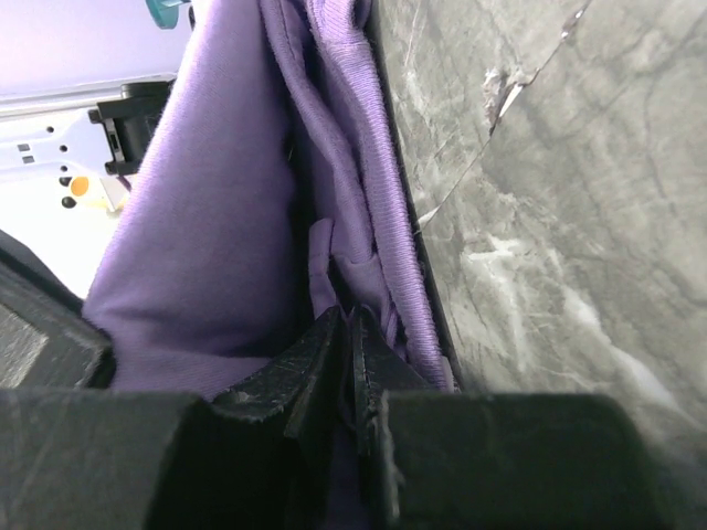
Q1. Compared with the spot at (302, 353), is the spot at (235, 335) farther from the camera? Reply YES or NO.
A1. YES

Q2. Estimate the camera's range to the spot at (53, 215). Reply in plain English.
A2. 2.293 m from the camera.

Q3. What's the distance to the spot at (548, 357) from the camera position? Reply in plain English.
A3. Around 0.067 m.

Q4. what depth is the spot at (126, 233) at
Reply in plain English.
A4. About 0.104 m.

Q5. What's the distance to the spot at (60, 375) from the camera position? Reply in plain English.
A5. Roughly 0.085 m.

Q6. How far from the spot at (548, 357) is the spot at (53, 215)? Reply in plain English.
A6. Estimated: 2.800 m.

